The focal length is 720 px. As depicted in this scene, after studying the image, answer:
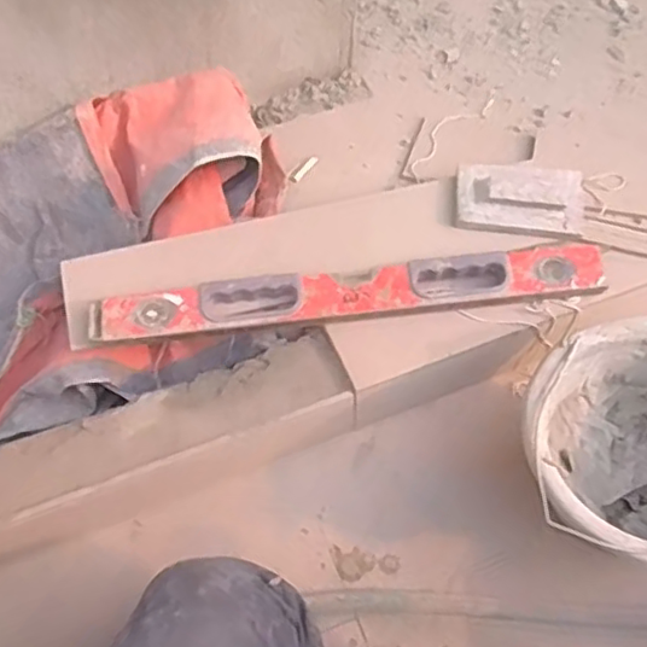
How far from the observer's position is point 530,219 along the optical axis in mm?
837

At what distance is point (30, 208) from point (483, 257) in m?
0.554

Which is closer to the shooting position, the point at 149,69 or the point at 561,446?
the point at 561,446

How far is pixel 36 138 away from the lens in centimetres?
88.7

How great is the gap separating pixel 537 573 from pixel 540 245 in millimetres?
363

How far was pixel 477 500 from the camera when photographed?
30.93 inches

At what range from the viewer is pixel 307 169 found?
36.63 inches

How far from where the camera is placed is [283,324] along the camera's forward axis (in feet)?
2.664

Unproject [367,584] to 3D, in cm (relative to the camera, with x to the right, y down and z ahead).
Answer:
(4.7, 27.5, 75.4)

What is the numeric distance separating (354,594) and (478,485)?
0.179 m

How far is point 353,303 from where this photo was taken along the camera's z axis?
0.802m

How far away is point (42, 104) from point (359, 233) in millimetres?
423

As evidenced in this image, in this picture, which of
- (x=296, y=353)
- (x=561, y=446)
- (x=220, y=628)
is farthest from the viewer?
(x=296, y=353)

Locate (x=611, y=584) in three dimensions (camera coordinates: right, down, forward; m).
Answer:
(0.294, 0.267, 0.723)

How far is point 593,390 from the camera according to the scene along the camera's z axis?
762 millimetres

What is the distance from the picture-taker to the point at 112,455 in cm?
77.8

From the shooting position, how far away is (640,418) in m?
0.771

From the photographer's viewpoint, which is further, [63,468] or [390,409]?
[390,409]

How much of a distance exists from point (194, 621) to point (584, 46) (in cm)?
92.9

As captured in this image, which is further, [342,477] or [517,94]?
[517,94]

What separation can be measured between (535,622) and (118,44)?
80.1 centimetres

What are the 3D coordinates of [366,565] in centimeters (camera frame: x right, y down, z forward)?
(4.6, 25.8, 76.5)

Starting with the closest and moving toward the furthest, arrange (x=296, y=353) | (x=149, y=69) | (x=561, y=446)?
1. (x=561, y=446)
2. (x=296, y=353)
3. (x=149, y=69)
